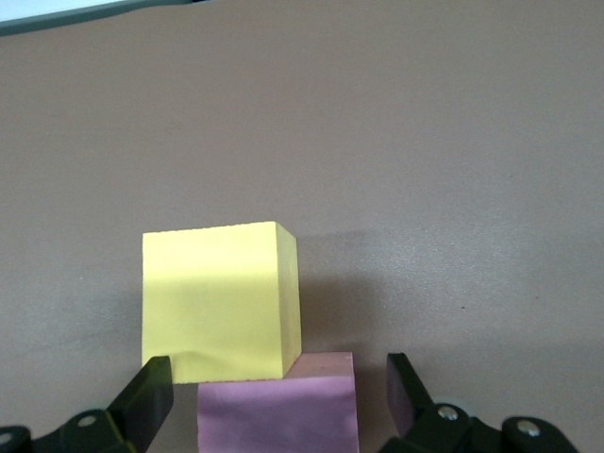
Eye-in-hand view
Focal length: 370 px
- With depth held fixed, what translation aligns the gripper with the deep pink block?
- 1.0cm right, 0.9cm down
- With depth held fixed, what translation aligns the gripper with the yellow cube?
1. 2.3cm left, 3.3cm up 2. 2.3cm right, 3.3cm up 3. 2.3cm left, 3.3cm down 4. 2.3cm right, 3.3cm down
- 1.
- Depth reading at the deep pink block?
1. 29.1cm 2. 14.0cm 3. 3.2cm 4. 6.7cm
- 2.
